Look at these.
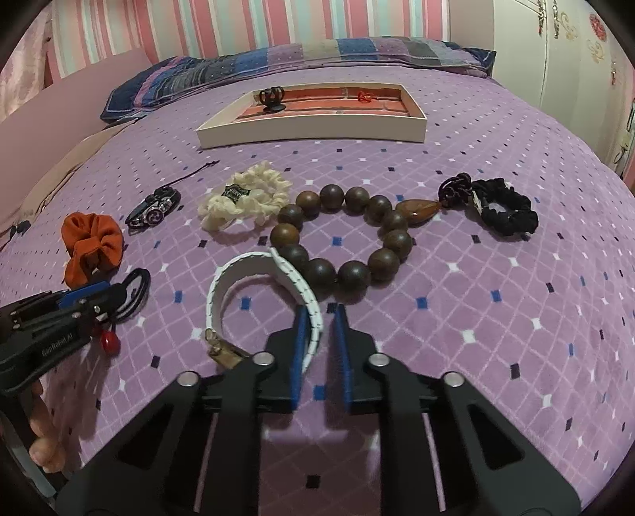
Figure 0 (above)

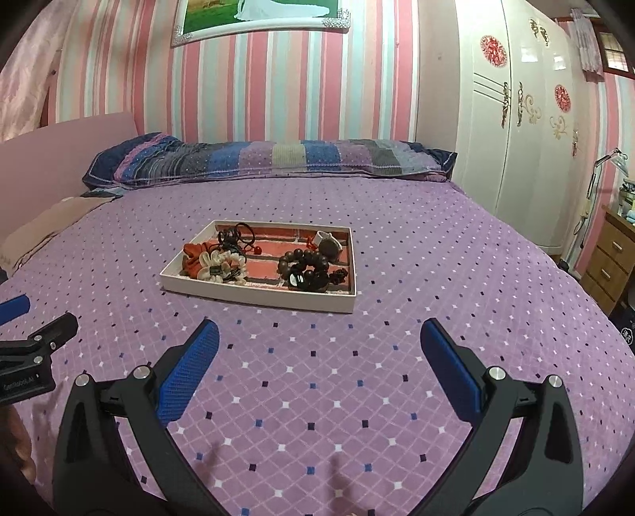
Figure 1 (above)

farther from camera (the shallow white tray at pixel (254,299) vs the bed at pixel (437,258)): The bed.
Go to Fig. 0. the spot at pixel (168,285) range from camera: 16 centimeters.
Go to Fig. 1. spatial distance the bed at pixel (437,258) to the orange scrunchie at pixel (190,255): 50 centimeters.
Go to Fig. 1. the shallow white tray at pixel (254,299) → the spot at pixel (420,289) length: 28 centimeters.
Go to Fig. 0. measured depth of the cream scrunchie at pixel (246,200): 17 centimeters.
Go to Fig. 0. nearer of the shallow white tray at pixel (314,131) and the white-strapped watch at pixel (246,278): The white-strapped watch.
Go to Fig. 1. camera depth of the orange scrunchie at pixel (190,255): 41 centimeters.
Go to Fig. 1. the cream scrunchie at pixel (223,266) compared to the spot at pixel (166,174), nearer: The cream scrunchie at pixel (223,266).
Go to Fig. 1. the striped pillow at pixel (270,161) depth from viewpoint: 111 centimeters.
